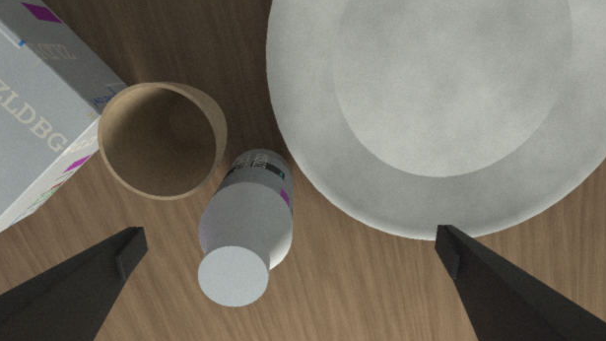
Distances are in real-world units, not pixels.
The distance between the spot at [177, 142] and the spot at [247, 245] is 0.141m.
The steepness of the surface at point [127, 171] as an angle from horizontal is 88 deg.
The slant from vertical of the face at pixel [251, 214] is 24 deg.
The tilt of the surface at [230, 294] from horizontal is 0 deg.
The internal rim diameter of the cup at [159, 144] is 0.060m.
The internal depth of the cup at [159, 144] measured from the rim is 0.073m.
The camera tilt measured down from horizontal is 73 deg.
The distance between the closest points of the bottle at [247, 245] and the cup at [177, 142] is 0.007m.
